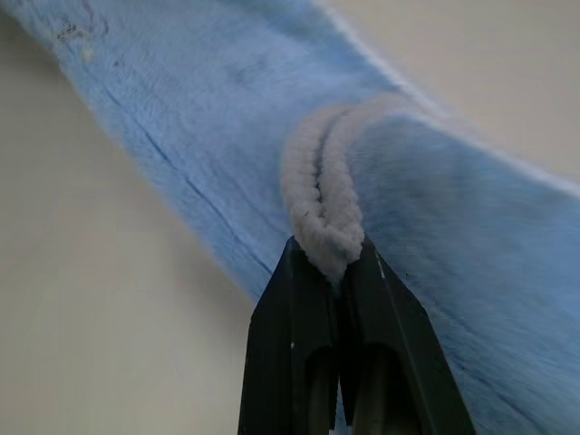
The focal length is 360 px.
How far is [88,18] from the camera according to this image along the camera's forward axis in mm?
129

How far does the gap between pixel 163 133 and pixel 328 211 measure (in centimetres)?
6.6

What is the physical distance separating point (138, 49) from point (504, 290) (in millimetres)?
136

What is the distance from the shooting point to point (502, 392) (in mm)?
83

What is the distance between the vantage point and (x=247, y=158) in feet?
0.36

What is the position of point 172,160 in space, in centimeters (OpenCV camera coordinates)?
(-3.5, -1.7, 11.0)

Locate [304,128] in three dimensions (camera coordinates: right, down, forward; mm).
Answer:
(6, -27, 111)

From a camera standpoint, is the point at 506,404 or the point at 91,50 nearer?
the point at 506,404

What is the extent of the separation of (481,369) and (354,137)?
67 millimetres

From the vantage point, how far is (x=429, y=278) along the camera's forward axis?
0.09 metres

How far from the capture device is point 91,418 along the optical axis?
10.3 cm

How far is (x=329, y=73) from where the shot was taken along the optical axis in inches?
5.22

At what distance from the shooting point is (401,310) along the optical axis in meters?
0.06

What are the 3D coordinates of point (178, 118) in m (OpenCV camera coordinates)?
(-0.035, -0.032, 0.116)

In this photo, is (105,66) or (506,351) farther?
(105,66)

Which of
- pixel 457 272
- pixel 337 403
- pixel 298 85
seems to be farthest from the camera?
pixel 298 85

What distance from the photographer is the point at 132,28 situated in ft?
0.41

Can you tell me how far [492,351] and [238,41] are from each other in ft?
0.42

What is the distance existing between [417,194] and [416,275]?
22 mm

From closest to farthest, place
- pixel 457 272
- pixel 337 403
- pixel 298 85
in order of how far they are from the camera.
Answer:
1. pixel 337 403
2. pixel 457 272
3. pixel 298 85

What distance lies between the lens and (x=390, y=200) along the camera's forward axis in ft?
0.32

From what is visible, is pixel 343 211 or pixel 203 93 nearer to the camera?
pixel 343 211
